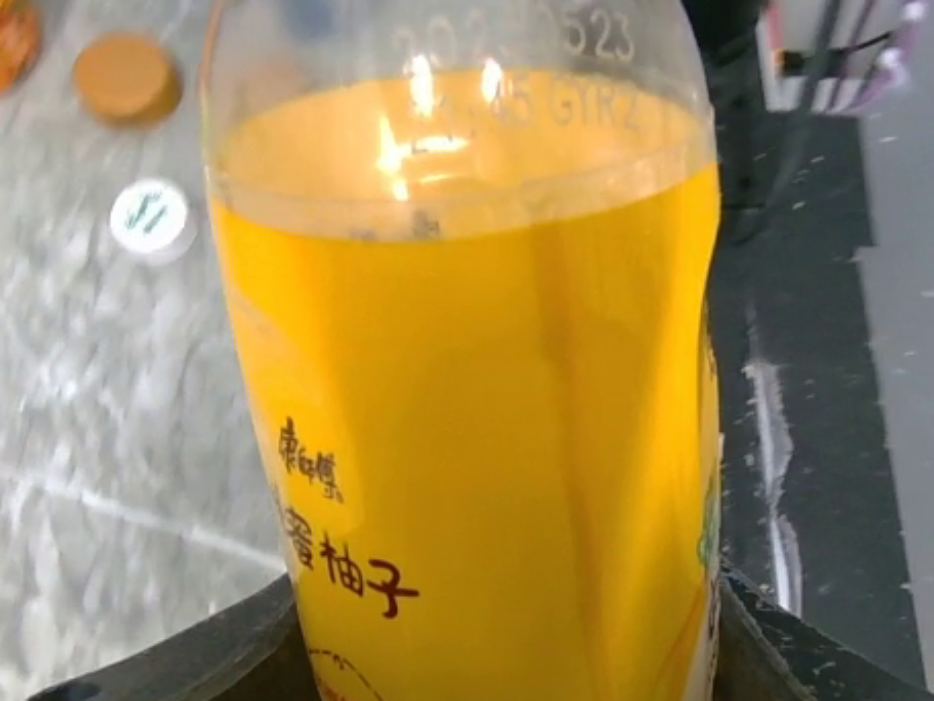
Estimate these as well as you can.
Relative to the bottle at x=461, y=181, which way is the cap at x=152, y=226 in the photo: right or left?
left
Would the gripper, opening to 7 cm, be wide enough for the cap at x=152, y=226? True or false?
True
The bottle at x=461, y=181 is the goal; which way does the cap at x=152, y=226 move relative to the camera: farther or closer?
closer
